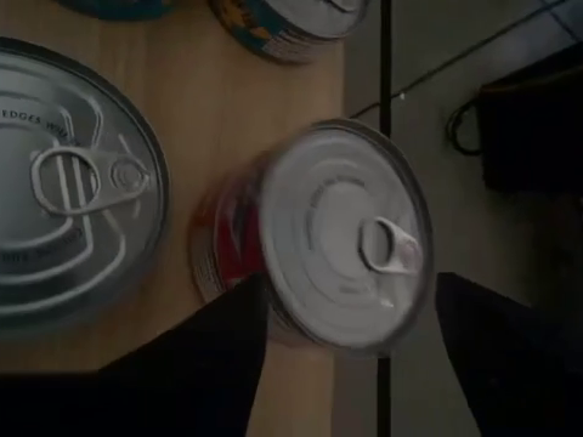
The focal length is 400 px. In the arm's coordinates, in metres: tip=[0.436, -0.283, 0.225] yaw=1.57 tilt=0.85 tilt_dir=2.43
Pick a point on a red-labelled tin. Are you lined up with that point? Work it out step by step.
Red-labelled tin: at (330, 237)
Going straight down, the gripper lands at: (312, 290)
Offset right in the picture ~ 0.007 m
Offset up in the picture ~ 0.018 m
Picture right, in the arm's axes = (cos(yaw), sin(yaw)) = (cos(1.57), sin(1.57)) = (0.001, 1.000)
Picture up, in the arm's axes = (-sin(yaw), cos(yaw)) = (-1.000, 0.001)
Move = offset right * picture right + offset up * picture up = 0.007 * (0.001, 1.000) + 0.018 * (-1.000, 0.001) = (-0.018, 0.007) m
Goal = tip + move = (0.436, -0.283) + (-0.018, 0.007) = (0.418, -0.276) m
Length of the move = sqrt((-0.018)**2 + 0.007**2) = 0.019 m
Lined up (within 0.02 m)? 0.019 < 0.02, so yes
